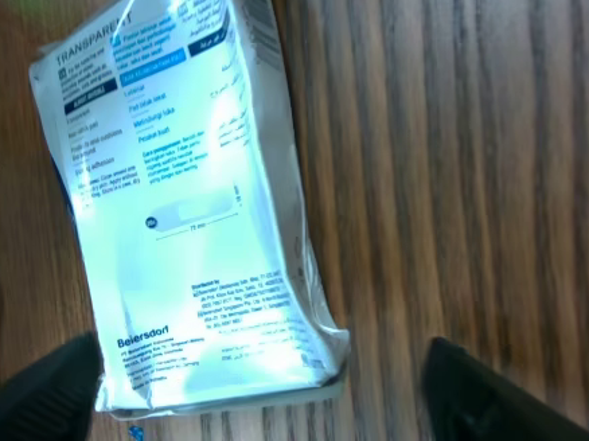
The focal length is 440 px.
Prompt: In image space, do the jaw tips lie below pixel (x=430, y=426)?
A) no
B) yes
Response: A

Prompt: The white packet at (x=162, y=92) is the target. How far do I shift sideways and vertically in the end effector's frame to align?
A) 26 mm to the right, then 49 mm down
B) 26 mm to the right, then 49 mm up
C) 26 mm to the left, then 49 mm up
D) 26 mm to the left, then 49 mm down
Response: C

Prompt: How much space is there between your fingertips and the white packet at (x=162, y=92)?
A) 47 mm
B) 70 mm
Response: B

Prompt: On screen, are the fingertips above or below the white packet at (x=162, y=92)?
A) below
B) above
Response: A

